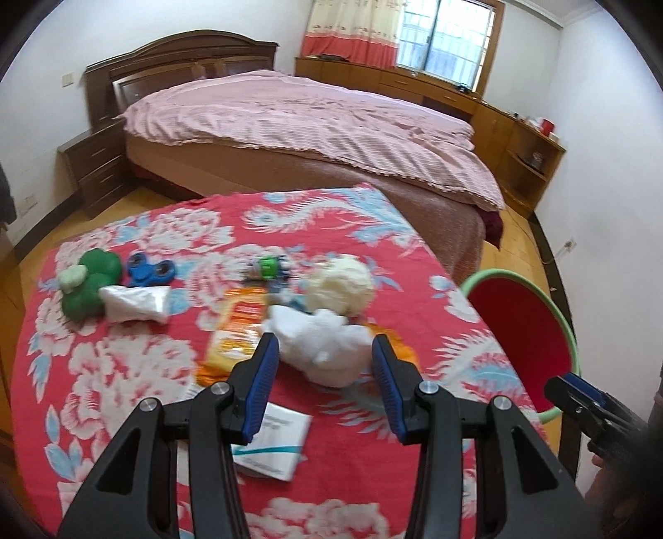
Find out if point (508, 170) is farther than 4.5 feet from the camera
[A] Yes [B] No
A
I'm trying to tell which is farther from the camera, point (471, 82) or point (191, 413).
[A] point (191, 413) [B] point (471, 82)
B
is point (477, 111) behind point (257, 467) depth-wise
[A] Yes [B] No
A
